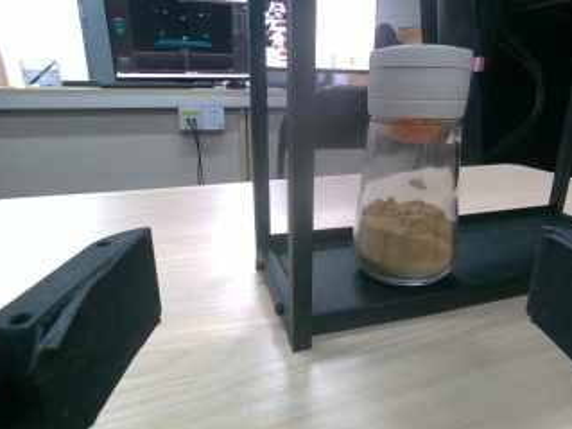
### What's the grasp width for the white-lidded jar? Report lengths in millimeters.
67 mm

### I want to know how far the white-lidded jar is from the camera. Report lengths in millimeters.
243 mm

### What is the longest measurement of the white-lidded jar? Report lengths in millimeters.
161 mm

